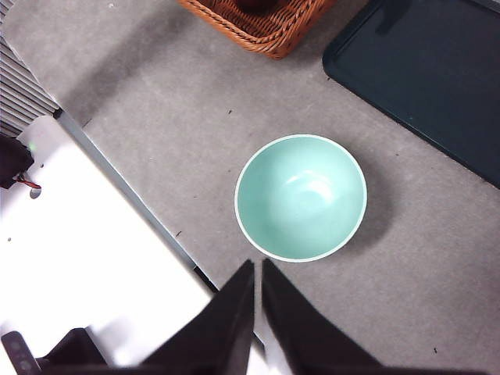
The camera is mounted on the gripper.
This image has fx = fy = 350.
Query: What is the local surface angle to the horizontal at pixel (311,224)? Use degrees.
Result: 22
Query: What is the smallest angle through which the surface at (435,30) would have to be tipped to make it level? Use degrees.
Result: 2
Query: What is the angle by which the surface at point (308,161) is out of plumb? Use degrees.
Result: 29
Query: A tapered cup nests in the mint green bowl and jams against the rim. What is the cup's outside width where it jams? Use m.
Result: 0.110
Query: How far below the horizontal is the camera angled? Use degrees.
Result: 65
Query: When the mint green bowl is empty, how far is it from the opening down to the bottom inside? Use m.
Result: 0.058
